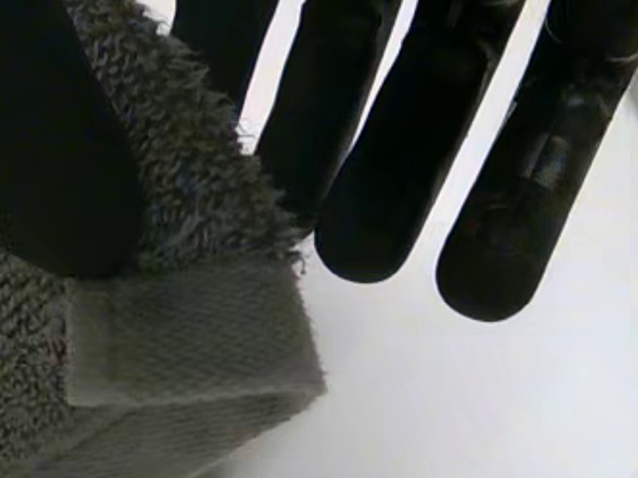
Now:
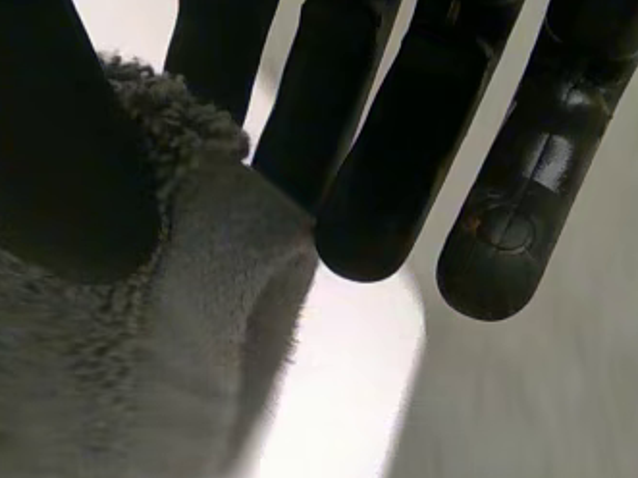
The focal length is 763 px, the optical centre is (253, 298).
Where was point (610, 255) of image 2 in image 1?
out of view
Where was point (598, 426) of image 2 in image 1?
out of view
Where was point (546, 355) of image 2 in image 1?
out of view
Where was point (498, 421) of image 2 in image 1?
out of view
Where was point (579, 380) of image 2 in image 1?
out of view
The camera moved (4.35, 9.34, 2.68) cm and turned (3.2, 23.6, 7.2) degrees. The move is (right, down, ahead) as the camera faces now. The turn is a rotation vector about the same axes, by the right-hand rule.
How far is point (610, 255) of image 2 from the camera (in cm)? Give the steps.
In image 1: out of view, so can't triangulate
Depth by eye ≈ 60.7 cm
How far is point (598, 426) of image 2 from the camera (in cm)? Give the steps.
In image 1: out of view, so can't triangulate
Depth by eye ≈ 66.4 cm
